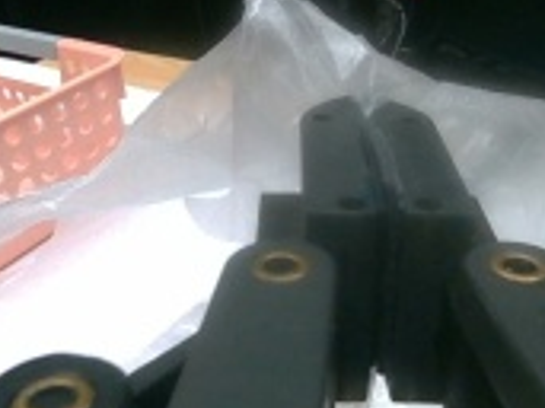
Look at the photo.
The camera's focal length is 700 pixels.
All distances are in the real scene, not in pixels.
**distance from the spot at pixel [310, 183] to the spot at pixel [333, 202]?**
It comes to 0.6 cm.

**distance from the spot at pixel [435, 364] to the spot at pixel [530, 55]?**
It comes to 185.4 cm.

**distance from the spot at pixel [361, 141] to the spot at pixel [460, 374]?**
It comes to 3.7 cm.

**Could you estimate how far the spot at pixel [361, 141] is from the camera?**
10.0 cm, roughly.

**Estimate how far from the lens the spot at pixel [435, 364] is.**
It's roughly 8.4 cm from the lens.

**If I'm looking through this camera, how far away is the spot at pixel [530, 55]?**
176.6 cm or so.

